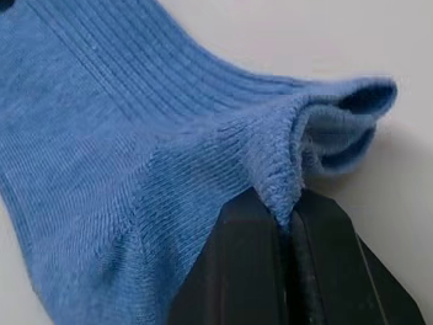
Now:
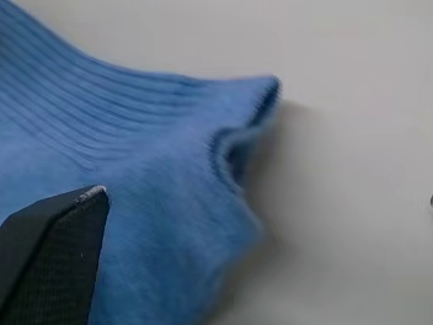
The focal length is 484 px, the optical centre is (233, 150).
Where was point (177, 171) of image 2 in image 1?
moved
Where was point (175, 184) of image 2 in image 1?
moved
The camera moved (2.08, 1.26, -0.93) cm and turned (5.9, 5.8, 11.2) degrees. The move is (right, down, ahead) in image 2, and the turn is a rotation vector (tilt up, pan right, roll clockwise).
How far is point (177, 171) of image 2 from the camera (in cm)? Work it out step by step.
Match in image 1: it moved, so can't triangulate
Estimated depth ≈ 11.0 cm
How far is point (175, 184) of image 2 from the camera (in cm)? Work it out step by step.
Match in image 1: it moved, so can't triangulate
Estimated depth ≈ 10.9 cm
